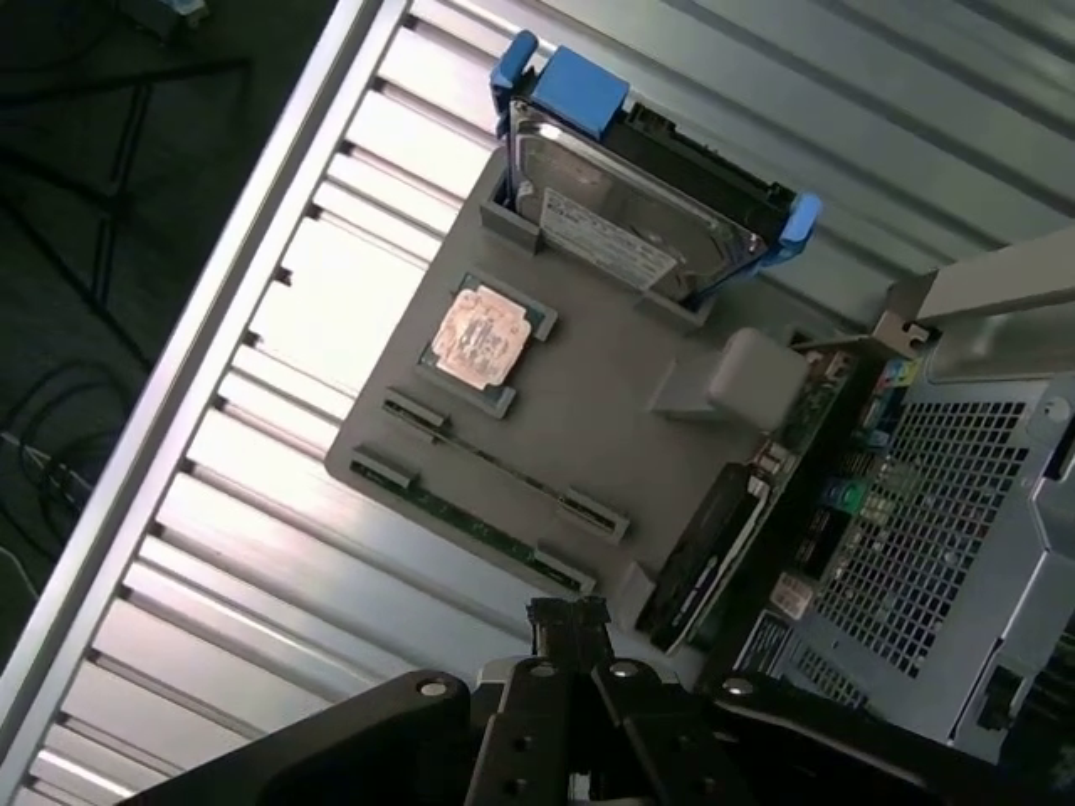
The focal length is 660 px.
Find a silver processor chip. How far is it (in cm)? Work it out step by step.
Pixel: (482, 334)
Endpoints: (459, 378), (503, 296)
Span in pixels = sqrt((503 - 459)**2 + (378 - 296)**2) = 93 px
Real span ~ 4.9 cm
Distance = focal length * real span / span in pixels = 660 * 4.9 / 93 = 34.8 cm
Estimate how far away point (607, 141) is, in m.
0.22
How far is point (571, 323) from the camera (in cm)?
36.3
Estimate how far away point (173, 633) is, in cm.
37.0
